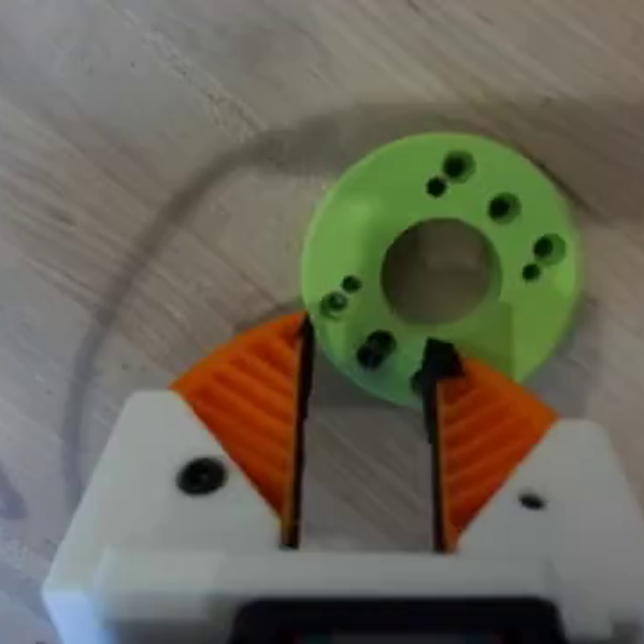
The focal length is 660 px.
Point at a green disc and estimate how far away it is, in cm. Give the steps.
Location: (530, 305)
Edges: (301, 298), (576, 233)
Apparent size = √((576 - 301)² + (298 - 233)²) = 283 px
Physical size ≈ 8.7 cm
Depth = focal length × physical size / apparent size = 660 × 8.7 / 283 = 20.3 cm
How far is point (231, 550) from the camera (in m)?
0.121
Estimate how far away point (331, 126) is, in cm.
21.4
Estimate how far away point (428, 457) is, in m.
0.237
